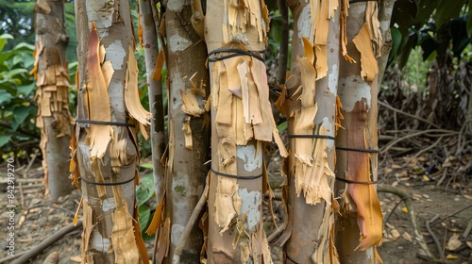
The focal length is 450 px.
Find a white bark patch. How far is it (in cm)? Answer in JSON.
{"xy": [250, 207], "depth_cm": 87.5}
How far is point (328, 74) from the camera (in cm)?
93.1
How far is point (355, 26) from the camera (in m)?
0.987
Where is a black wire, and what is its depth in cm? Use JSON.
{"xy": [104, 123], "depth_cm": 88.6}
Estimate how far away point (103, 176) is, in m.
0.900
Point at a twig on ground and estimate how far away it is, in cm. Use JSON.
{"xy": [411, 213], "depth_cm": 137.4}
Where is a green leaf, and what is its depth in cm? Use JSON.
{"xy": [407, 50], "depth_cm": 169.4}
